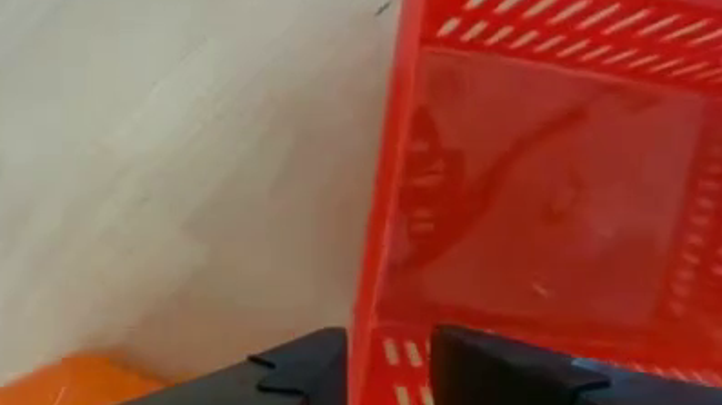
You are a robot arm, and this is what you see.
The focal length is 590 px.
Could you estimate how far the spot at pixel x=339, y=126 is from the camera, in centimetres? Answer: 18.3 cm
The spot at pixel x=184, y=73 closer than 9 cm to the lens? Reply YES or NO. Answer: NO
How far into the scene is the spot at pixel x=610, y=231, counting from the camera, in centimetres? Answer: 20.0 cm
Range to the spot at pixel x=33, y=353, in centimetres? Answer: 18.2 cm
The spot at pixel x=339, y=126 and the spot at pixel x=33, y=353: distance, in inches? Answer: 4.9 in
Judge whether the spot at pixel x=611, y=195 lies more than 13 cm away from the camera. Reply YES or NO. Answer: YES
